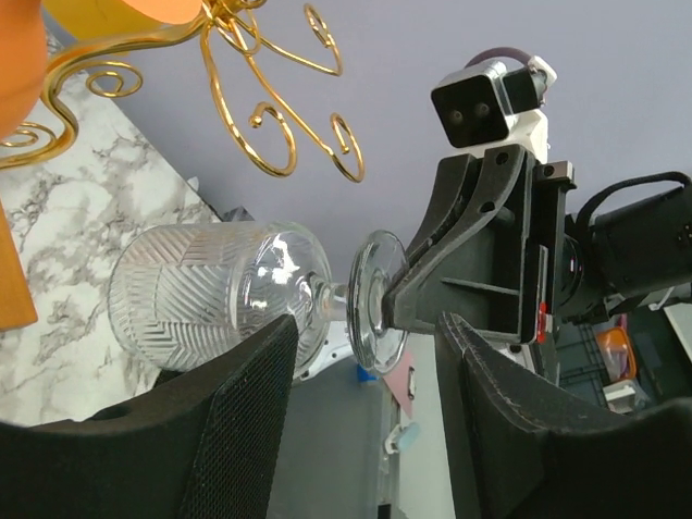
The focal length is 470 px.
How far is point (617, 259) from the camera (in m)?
0.30
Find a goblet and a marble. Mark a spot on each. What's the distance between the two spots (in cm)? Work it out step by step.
Goblet: at (208, 279), depth ≈ 17.4 cm
Marble: at (41, 372), depth ≈ 41.5 cm
Offset in the image plane ≈ 25.9 cm
Depth offset = 41.5 - 17.4 = 24.1 cm
Straight-line distance = √(offset in the image plane² + depth offset²) = √(25.9² + 24.1²) = 35.4 cm
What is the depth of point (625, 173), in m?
0.70
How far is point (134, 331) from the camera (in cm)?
18.5
